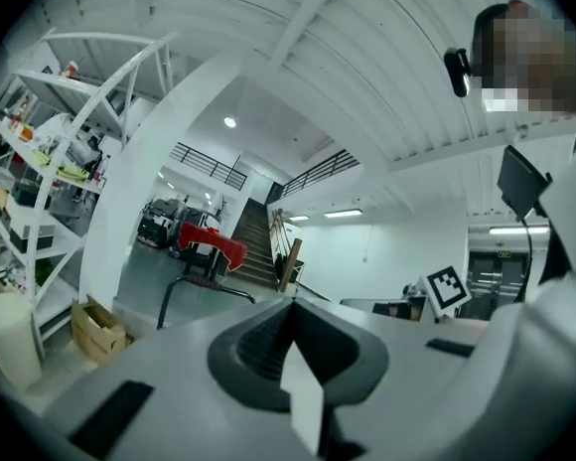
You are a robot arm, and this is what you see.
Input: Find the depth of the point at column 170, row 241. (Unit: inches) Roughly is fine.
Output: about 107in
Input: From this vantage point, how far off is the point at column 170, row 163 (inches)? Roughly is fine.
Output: about 195in
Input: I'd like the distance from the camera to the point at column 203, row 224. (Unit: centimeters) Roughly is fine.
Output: about 264cm
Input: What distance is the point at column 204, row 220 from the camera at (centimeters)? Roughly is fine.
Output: about 265cm
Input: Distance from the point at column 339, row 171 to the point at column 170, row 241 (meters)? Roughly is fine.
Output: about 4.03m
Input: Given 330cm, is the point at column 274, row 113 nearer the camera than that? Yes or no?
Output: no
